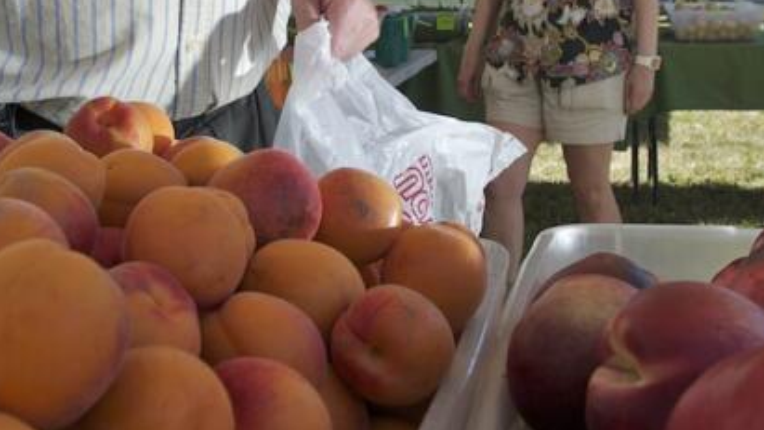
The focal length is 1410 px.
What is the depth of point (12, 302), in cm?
54.4
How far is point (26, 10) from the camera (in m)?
1.119
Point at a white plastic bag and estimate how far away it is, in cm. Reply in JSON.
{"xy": [387, 134], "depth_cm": 123.0}
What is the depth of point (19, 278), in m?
0.549
